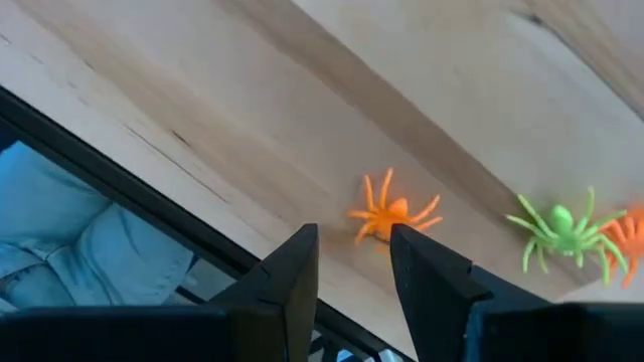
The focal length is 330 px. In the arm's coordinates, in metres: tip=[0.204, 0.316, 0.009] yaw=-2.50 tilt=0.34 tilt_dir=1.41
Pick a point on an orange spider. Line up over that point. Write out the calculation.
Orange spider: at (391, 213)
Going straight down, the gripper lands at: (366, 211)
Gap right in the picture ≈ 0.009 m
Gap up in the picture ≈ 0.001 m
Picture right, in the arm's axes = (cos(yaw), sin(yaw)) = (cos(-2.50), sin(-2.50)) = (-0.801, -0.598)
Picture up, in the arm's axes = (-sin(yaw), cos(yaw)) = (0.598, -0.801)
Move = gap right × picture right + gap up × picture up = 0.009 × (-0.801, -0.598) + 0.001 × (0.598, -0.801) = (-0.007, -0.006) m
Goal = tip + move = (0.204, 0.316) + (-0.007, -0.006) = (0.197, 0.310) m
Length of the move = √((-0.007)² + (-0.006)²) = 0.009 m
Lined up already (within 0.02 m)? 0.009 < 0.02, so yes
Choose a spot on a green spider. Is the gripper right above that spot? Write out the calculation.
Green spider: at (564, 233)
Going straight down, the gripper lands at: (366, 211)
Gap right in the picture ≈ 0.066 m
Gap up in the picture ≈ 0.002 m
Picture right, in the arm's axes = (cos(yaw), sin(yaw)) = (cos(-2.50), sin(-2.50)) = (-0.801, -0.598)
Picture up, in the arm's axes = (-sin(yaw), cos(yaw)) = (0.598, -0.801)
Move = gap right × picture right + gap up × picture up = 0.066 × (-0.801, -0.598) + 0.002 × (0.598, -0.801) = (-0.052, -0.041) m
Goal = tip + move = (0.204, 0.316) + (-0.052, -0.041) = (0.152, 0.275) m
Length of the move = √((-0.052)² + (-0.041)²) = 0.066 m
Lined up (within 0.02 m)? 0.066 ≥ 0.02, so no
